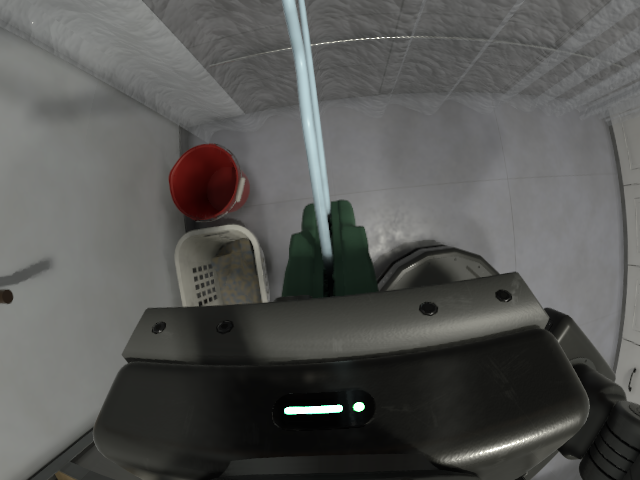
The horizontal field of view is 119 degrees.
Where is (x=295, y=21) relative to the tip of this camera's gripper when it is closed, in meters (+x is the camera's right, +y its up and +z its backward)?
(-0.012, 0.051, 0.090)

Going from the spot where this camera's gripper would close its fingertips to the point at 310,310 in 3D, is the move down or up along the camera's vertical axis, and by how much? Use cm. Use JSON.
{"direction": "down", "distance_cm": 2.9}

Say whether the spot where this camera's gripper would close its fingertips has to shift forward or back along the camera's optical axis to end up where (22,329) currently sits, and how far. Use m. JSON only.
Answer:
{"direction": "forward", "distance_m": 0.244}

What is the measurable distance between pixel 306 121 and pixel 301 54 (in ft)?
0.075

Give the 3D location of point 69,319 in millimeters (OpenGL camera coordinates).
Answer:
(-607, -193, -556)

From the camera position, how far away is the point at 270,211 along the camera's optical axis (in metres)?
1.289

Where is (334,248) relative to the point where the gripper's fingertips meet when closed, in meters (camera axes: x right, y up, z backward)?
(0.001, -0.015, 0.043)

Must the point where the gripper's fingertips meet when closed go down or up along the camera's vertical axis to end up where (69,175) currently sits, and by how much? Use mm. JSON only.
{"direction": "up", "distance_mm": 155}

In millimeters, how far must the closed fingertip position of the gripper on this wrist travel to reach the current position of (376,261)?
1130

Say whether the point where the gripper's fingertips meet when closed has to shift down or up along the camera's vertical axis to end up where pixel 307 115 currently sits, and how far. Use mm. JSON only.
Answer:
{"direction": "up", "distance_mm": 25}

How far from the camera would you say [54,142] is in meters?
0.536

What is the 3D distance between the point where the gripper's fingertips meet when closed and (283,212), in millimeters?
1138

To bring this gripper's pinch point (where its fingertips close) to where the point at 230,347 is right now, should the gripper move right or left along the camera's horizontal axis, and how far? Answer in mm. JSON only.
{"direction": "left", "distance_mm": 26}

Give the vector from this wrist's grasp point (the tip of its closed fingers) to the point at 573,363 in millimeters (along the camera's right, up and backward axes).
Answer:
(430, -223, -208)

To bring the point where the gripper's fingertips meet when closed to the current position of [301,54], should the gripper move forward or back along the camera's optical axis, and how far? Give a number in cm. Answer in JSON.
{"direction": "back", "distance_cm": 8.0}

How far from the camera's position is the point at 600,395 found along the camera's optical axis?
273 millimetres

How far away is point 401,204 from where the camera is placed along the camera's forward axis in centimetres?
124.8

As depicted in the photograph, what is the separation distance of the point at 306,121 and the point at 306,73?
0.017 metres
